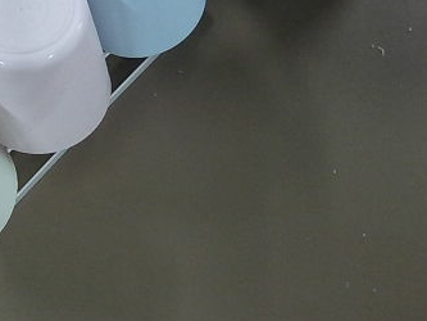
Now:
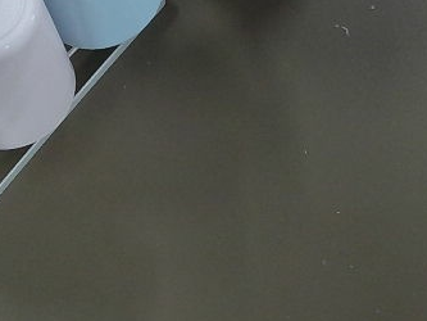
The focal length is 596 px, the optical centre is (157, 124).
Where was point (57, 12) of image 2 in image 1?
[100, 19]
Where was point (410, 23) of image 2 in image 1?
out of view
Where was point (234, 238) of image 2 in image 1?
[257, 254]
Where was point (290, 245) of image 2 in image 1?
[313, 265]
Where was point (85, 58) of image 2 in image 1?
[118, 62]
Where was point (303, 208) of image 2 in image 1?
[328, 228]
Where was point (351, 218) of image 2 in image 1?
[377, 242]
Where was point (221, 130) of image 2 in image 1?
[250, 144]
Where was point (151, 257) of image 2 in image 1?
[173, 268]
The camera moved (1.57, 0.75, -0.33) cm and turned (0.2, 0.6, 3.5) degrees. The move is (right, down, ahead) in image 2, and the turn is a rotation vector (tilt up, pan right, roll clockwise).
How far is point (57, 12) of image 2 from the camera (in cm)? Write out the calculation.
In image 1: (100, 19)
Lens distortion: small
Without the rotation = (100, 19) rotated by (-0.2, -0.6, -3.5) degrees = (87, 25)
Disparity in x = 87 − 57 = 30 px
Pixels from centre = 87 − 157 = -70 px
Depth = (focal length × move right − pixels from centre × move ahead) / disparity = (596 × 1.57 − (-70) × (-0.33)) / 30 = (935.72 − 23.1) / 30 = 912.62 / 30 = 30.4 cm
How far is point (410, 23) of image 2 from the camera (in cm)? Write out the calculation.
In image 1: out of view, so can't triangulate
Depth by eye ≈ 42.1 cm
